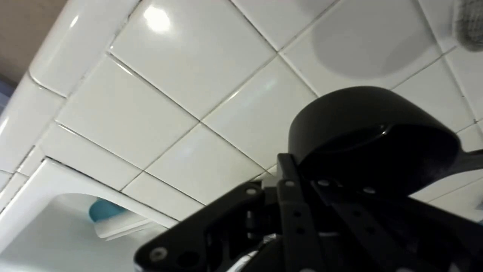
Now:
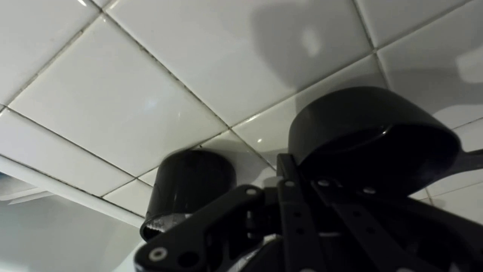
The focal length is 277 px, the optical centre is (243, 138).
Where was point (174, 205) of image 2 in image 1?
hidden
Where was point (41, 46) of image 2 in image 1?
[166, 136]
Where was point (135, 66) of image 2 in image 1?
[212, 140]
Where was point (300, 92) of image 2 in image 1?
hidden
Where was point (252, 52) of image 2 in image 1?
[273, 126]
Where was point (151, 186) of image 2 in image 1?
hidden
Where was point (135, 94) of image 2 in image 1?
[211, 154]
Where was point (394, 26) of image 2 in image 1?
hidden
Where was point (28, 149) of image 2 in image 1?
[147, 191]
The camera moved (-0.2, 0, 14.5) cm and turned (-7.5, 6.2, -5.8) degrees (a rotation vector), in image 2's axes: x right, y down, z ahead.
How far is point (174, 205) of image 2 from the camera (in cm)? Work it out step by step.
Match in image 1: hidden, so can't triangulate
Estimated depth ~ 20.2 cm
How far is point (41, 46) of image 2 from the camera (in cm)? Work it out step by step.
Match in image 1: (166, 136)
Lens distortion: small
Without the rotation = (166, 136) rotated by (7.5, -6.2, 5.8) degrees = (134, 89)
Shift in x = 134 - 41 = 93 px
Pixels from centre = 134 - 243 = -109 px
Depth = (focal length * move right - pixels from centre * move ahead) / shift = (277 * (-0.2) - (-109) * 14.5) / 93 = (-55.4 - (-1580.5)) / 93 = 1525.1 / 93 = 16.4 cm
